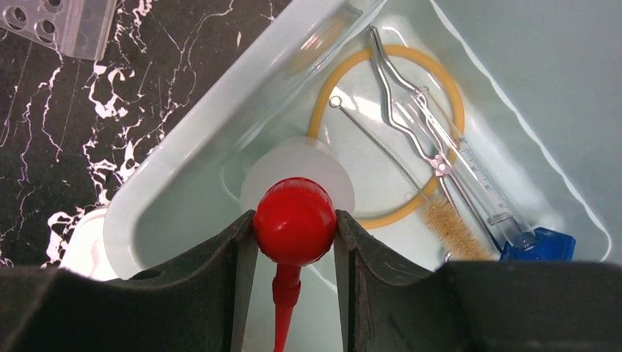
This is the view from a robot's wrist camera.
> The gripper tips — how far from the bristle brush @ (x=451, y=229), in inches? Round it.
7 in.
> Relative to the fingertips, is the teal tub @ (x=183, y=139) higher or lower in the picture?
Higher.
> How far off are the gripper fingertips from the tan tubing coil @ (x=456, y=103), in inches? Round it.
7 in.
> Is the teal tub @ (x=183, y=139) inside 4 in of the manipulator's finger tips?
Yes.
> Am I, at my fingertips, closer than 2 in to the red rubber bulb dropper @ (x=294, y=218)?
Yes.
